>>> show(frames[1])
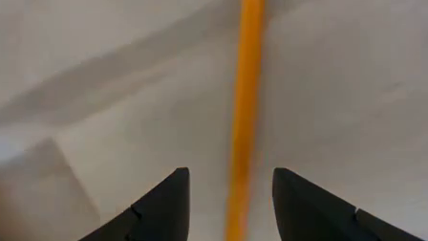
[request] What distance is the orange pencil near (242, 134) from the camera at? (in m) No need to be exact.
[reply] 0.12 m
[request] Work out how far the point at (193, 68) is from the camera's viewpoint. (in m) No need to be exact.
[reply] 0.11 m
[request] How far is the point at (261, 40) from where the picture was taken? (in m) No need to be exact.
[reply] 0.11 m
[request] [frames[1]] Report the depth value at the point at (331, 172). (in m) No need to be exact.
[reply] 0.12 m
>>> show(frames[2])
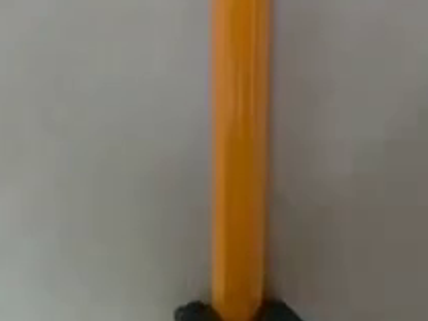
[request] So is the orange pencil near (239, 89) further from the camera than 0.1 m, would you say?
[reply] no
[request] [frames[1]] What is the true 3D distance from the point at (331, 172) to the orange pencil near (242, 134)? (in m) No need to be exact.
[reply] 0.04 m
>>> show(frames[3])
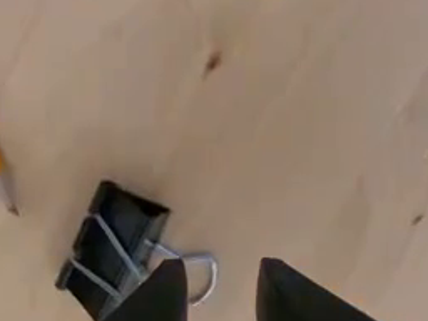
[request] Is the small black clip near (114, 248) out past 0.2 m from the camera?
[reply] no
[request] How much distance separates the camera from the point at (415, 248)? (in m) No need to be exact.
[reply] 0.15 m
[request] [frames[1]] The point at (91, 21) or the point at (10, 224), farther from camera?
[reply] the point at (10, 224)
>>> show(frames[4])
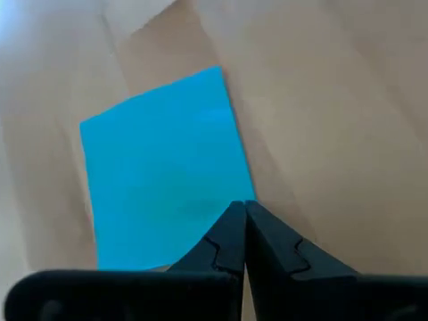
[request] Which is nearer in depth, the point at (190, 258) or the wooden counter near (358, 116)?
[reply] the point at (190, 258)
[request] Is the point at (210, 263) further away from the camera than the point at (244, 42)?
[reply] no
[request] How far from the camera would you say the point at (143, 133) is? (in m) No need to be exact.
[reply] 0.12 m
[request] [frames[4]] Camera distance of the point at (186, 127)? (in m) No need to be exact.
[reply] 0.11 m
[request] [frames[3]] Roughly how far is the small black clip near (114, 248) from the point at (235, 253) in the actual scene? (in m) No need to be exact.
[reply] 0.03 m
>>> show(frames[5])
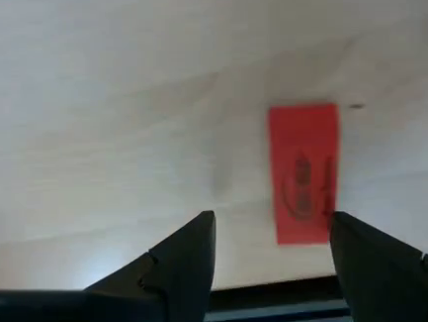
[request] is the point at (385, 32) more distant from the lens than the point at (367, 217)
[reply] no
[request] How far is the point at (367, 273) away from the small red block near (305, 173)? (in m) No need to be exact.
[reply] 0.04 m
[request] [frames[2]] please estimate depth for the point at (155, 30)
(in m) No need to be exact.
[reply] 0.09 m
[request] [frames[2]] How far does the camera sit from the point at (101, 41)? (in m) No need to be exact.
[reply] 0.09 m
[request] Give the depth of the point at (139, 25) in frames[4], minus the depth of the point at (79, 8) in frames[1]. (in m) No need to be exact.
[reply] 0.03 m
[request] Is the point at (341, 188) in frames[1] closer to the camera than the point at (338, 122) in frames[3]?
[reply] yes
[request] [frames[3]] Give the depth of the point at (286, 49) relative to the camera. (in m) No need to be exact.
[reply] 0.14 m
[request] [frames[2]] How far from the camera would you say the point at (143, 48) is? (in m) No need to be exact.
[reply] 0.09 m
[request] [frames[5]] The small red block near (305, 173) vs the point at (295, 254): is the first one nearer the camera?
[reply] yes
